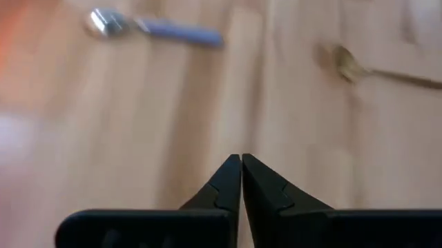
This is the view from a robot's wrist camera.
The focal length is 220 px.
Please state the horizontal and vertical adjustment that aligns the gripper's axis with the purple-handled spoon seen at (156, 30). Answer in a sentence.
Along its own axes, the gripper should go toward the purple-handled spoon seen at (156, 30) by 8.8 centimetres left and 7.2 centimetres up.

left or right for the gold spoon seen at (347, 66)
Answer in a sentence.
Aligning the TCP with the gold spoon seen at (347, 66) requires a shift to the right.

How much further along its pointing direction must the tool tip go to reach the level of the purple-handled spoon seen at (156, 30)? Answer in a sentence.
The approach depth from the fingertips to the purple-handled spoon seen at (156, 30) is about 18.5 centimetres.

